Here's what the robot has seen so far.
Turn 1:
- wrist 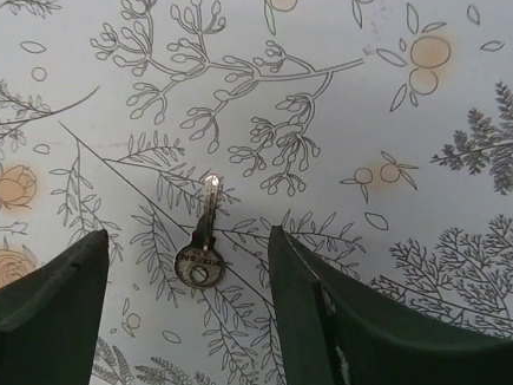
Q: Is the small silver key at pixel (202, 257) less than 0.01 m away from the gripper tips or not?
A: no
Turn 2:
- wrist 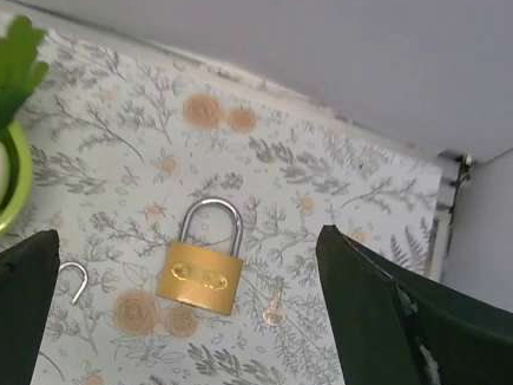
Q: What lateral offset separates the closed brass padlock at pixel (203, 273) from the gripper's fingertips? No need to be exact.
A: right: 0.01 m
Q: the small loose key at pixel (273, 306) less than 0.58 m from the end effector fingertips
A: yes
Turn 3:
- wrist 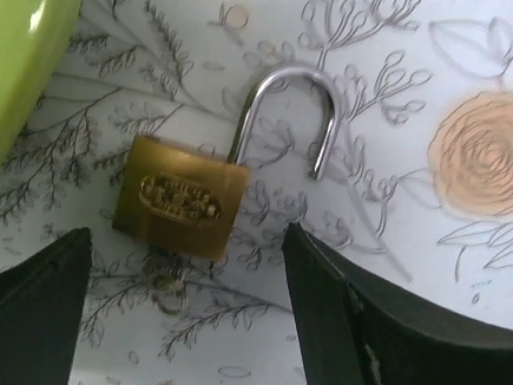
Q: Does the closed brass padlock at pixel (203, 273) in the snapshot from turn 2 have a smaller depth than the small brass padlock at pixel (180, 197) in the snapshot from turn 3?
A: no
